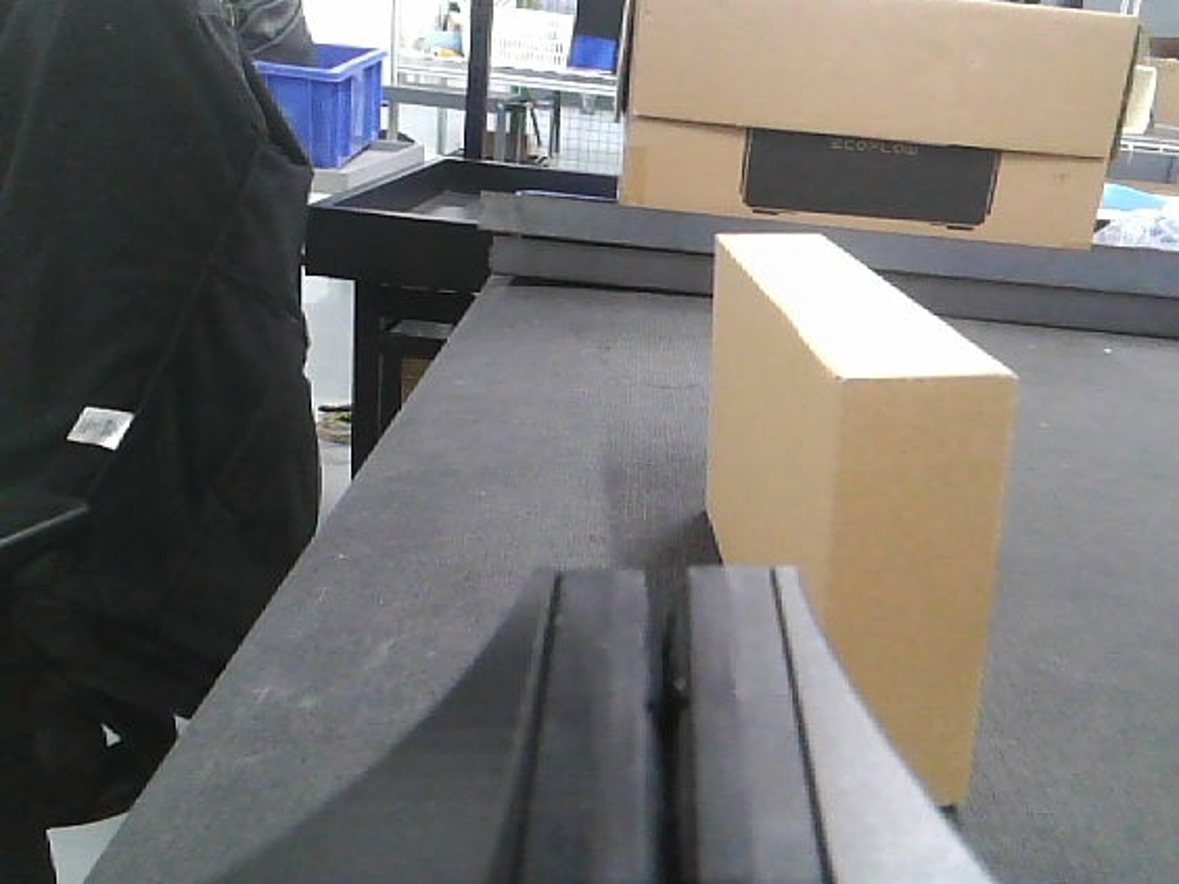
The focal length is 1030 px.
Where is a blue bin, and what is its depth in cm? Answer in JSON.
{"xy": [331, 99], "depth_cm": 167.3}
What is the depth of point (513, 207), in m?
0.983
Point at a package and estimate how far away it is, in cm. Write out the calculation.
Location: (904, 113)
Edge pixels: (623, 85), (1114, 133)
Span in pixels = √((1114 − 623)² + (133 − 85)²) = 493 px
Real span ≈ 47.7 cm
Distance = focal length × real span / span in pixels = 1030 × 47.7 / 493 = 99.7 cm
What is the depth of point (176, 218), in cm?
85.2
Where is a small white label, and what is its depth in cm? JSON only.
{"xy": [99, 427], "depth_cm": 80.0}
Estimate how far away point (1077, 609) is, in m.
0.482
